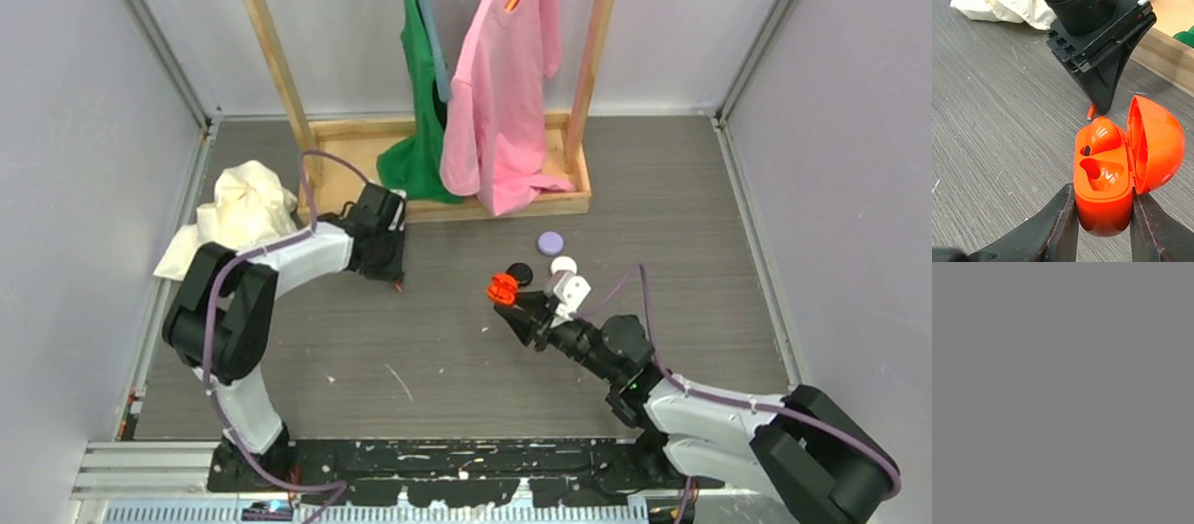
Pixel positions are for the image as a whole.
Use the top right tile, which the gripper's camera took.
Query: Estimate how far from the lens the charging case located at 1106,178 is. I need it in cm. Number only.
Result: 12.2
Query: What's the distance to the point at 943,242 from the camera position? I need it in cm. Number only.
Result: 30.0
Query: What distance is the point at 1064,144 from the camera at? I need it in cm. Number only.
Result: 37.2
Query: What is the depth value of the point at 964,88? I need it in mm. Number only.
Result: 457
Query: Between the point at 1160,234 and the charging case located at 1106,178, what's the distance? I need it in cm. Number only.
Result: 3.9
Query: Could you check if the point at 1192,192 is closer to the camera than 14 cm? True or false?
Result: false
